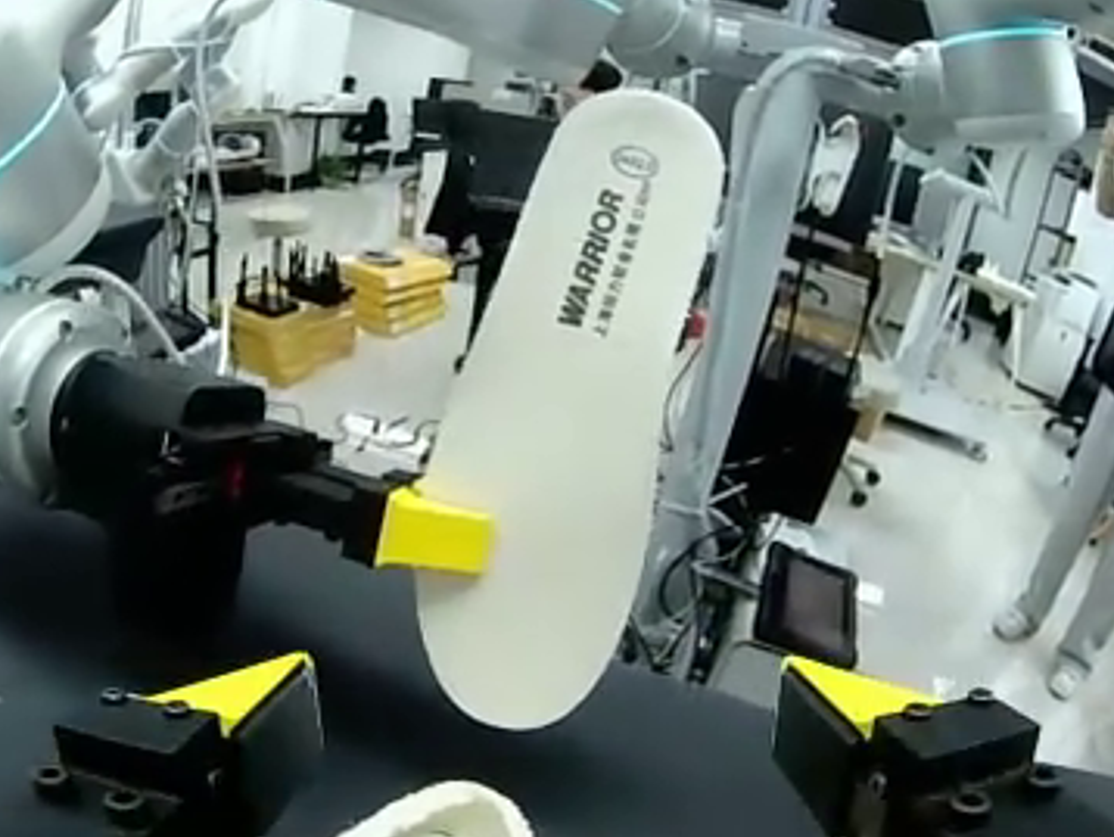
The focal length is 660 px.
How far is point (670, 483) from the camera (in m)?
1.177
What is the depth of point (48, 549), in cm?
34.1
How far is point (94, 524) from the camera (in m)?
0.374
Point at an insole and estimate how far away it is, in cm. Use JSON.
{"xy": [549, 443], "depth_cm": 23.5}
